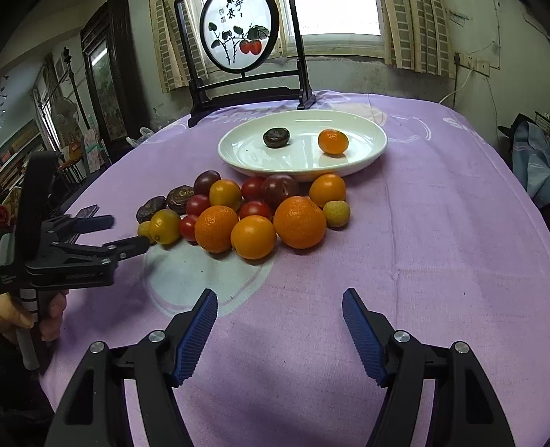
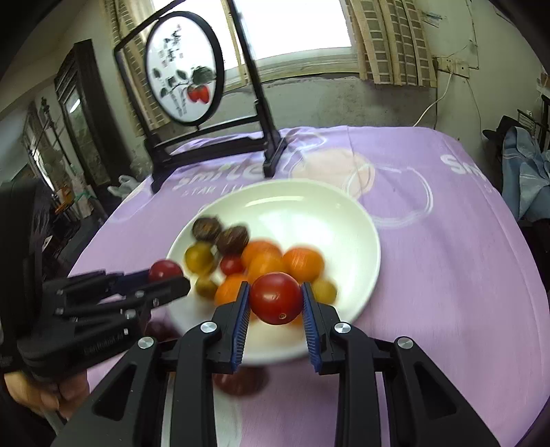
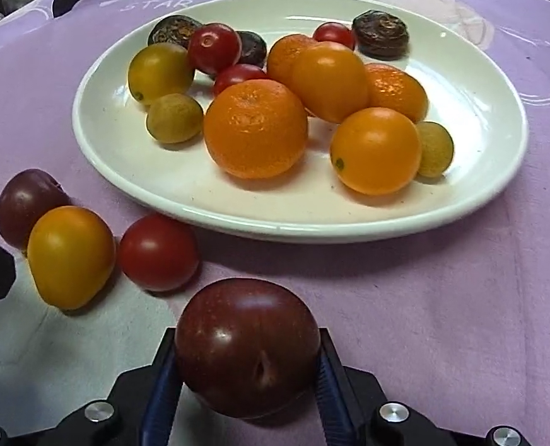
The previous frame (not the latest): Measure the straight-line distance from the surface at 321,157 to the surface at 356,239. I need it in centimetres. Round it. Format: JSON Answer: {"answer_cm": 22}
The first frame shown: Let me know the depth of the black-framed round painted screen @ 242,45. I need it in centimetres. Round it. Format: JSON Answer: {"answer_cm": 45}
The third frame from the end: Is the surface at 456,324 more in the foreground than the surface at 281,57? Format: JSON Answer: {"answer": true}
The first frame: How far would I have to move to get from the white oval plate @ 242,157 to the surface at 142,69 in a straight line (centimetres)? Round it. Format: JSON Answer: {"answer_cm": 165}
